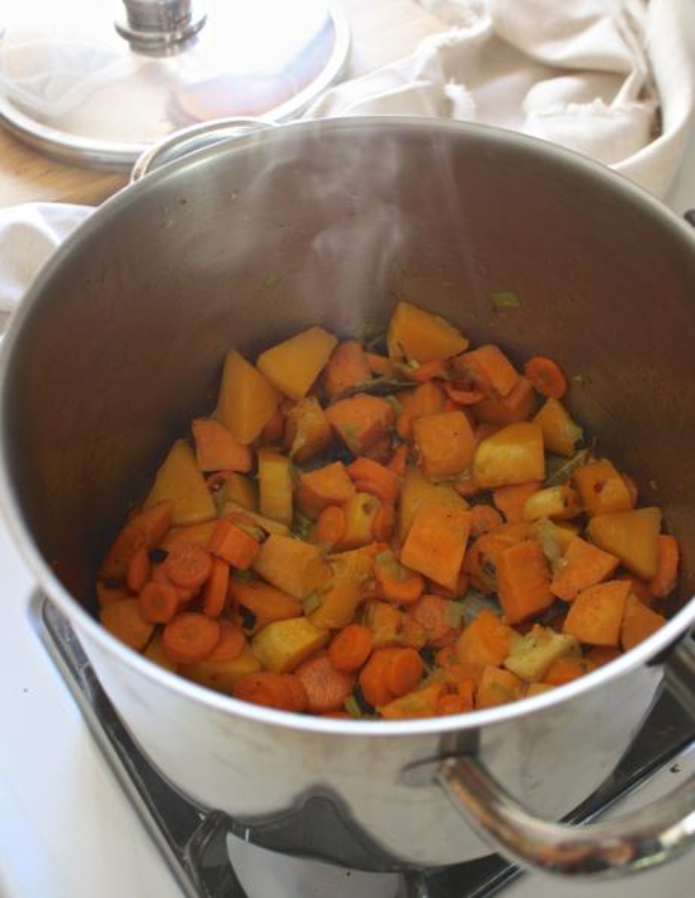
**Do you know how wide the orange vegetable piece at <523, 580> is, in centimeters?**
2.1 centimeters

**Of the carrot slice at <271, 690> and the yellow squash piece at <245, 399>, which lies nearer to the camera?**
the carrot slice

**Check whether the width of the yellow squash piece at <245, 399> is under 5.5 centimeters.**
yes

**Am I right that the cooked carrot round at <191, 637> is wider than 4 centimeters?**
no

**Please estimate the real-world length of the carrot slice at <271, 690>, taking its longest visible dimension. Use centimeters.**
2.8 centimeters

**how far is the cooked carrot round at <191, 637> from the yellow squash piece at <245, 399> in real life
Use centimeters.**
12.5 centimeters

